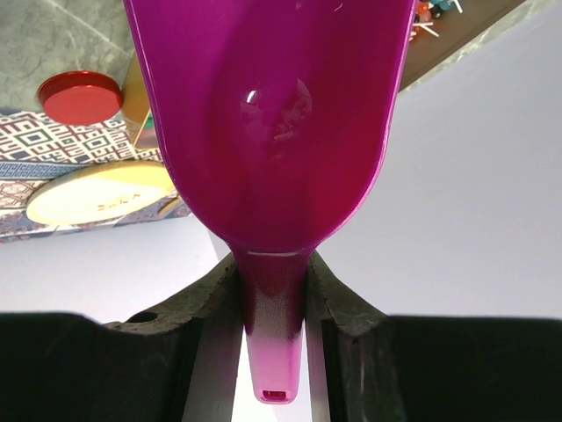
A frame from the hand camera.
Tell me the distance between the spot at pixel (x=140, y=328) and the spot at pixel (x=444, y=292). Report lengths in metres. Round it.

Roughly 0.66 m.

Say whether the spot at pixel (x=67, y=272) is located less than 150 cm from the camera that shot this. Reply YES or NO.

YES.

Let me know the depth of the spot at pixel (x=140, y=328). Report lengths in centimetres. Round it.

Roughly 6 cm.

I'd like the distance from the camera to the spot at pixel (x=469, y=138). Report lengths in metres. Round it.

Roughly 0.60 m.

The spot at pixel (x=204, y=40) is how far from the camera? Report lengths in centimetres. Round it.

Roughly 8 cm.

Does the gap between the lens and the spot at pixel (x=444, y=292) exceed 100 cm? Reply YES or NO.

NO.

